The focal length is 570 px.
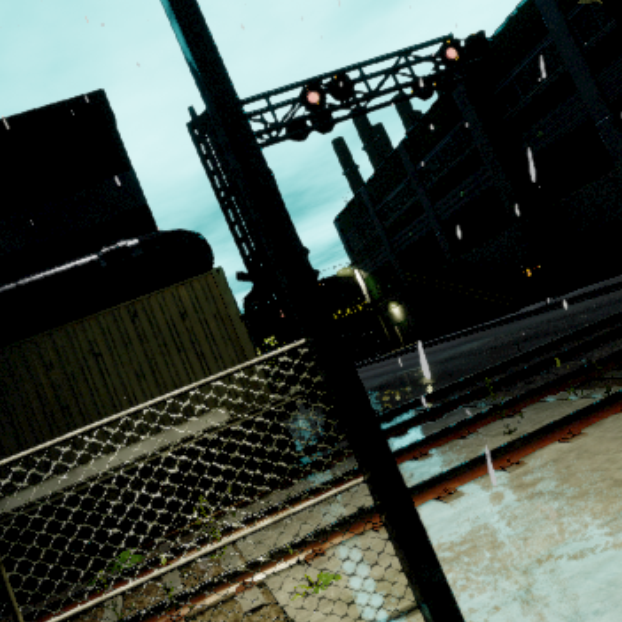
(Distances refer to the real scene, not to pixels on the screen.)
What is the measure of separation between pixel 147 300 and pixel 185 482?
10.8 feet

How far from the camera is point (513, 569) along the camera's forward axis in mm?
4031

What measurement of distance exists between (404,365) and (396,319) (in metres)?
24.0

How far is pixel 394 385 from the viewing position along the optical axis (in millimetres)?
24089

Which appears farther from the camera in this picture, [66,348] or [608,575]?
[66,348]

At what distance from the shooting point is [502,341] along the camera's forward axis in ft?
81.3

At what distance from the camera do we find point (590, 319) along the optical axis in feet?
65.2

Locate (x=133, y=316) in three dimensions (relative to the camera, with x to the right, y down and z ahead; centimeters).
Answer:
(-323, 12, 980)

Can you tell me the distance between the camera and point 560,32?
102ft

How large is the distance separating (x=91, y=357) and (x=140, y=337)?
93cm

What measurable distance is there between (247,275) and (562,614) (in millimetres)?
12301

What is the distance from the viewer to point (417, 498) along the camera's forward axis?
611 centimetres

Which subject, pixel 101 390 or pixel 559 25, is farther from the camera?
pixel 559 25

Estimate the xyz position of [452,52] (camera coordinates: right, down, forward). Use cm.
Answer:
(357, -680, 1631)

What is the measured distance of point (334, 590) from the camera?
4.69 m

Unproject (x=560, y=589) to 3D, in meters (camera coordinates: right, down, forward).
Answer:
(1.47, 1.69, 3.58)

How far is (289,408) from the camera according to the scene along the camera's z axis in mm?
10170

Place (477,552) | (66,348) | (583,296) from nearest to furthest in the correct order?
(477,552) → (66,348) → (583,296)

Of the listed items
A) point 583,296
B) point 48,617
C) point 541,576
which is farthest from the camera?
point 583,296

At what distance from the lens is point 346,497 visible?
7632 mm

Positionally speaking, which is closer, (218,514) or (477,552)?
(477,552)

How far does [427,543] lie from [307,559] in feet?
8.00

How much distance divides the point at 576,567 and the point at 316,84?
13.3m
